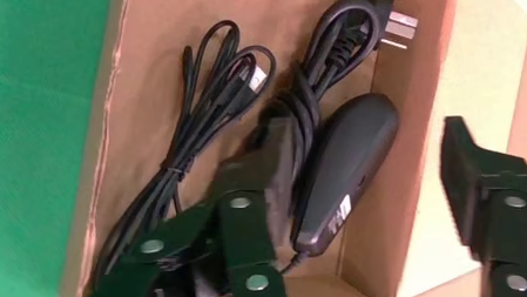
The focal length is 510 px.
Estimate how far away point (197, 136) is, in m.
0.245
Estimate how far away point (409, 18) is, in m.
0.298
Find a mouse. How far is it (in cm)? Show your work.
Location: (345, 157)
Edges: (293, 239), (382, 94)
Apparent span = √((382 − 293)² + (239 − 94)²) = 170 px
True span ≈ 9.6 cm
Depth = focal length × true span / apparent span = 510 × 9.6 / 170 = 28.8 cm
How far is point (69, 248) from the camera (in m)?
0.235
